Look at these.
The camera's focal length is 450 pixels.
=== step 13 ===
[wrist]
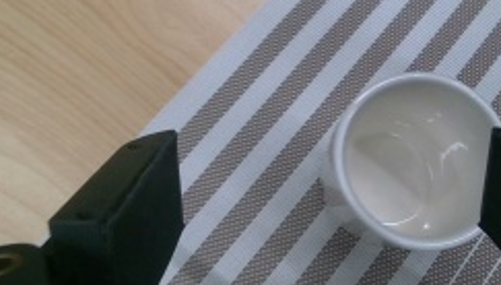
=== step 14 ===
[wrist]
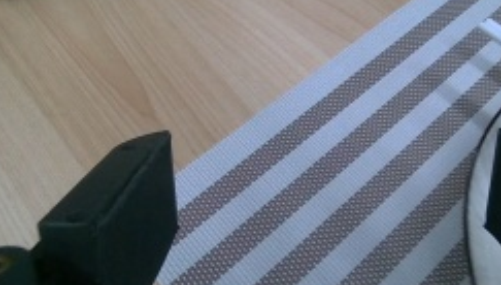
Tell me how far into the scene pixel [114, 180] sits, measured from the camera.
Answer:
7.9cm
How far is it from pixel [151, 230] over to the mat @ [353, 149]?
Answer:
13.8cm
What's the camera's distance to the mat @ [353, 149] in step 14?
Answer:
20.7cm
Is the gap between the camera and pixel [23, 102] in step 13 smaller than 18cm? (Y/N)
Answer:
N
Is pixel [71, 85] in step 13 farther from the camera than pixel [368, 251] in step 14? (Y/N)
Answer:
Y
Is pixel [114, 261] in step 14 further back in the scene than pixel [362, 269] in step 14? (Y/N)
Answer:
N
